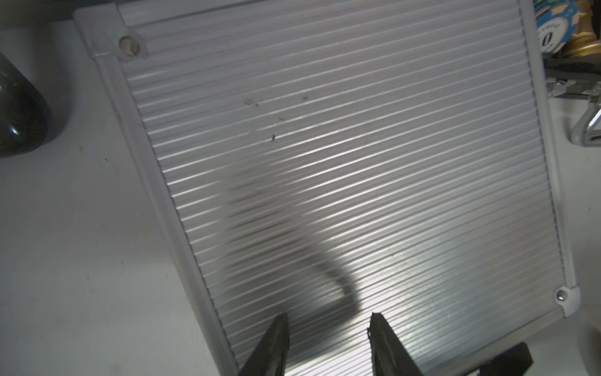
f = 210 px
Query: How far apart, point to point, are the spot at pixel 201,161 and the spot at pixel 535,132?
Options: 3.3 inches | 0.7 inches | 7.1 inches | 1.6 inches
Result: 7.1 inches
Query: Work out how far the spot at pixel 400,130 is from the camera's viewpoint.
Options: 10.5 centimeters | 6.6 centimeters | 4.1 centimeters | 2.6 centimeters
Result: 10.5 centimeters
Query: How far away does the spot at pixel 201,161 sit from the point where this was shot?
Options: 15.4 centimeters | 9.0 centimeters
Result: 9.0 centimeters
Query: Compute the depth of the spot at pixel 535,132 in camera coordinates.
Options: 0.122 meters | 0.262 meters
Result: 0.122 meters
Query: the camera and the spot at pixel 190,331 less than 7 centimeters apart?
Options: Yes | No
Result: No
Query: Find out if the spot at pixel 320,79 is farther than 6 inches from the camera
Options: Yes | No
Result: No
